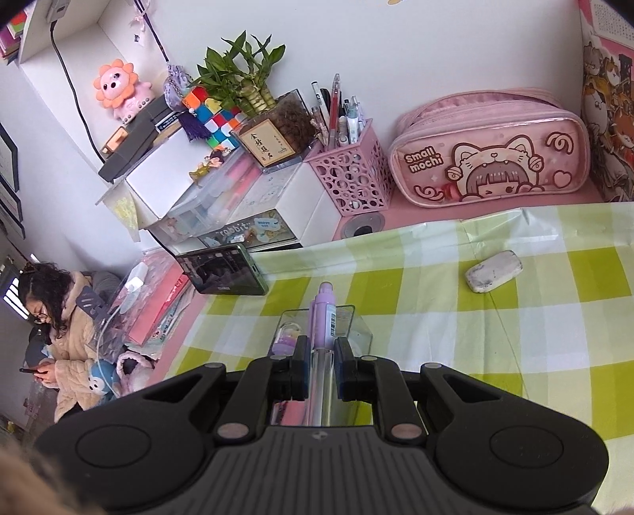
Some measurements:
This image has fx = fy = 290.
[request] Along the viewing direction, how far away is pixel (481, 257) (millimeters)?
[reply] 239 mm
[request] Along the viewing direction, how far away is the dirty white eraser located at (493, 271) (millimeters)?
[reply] 214 mm
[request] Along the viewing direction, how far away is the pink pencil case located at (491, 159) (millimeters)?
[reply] 228 mm
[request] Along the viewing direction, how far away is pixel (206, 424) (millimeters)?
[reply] 67 mm
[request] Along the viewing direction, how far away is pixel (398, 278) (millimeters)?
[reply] 277 mm
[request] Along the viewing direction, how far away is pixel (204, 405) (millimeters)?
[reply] 68 mm
